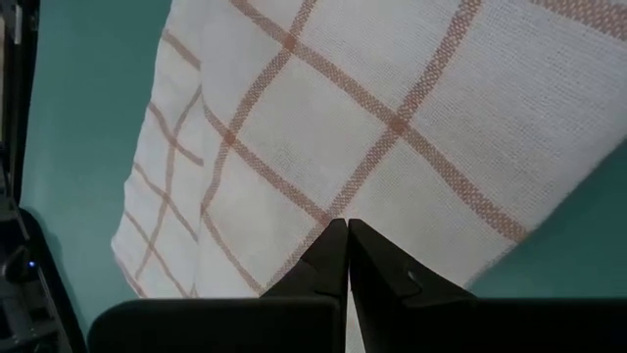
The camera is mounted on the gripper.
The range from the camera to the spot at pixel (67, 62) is 373 mm.
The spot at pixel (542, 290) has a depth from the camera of 122 mm.
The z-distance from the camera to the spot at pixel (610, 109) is 100 mm.
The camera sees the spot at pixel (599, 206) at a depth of 109 mm.
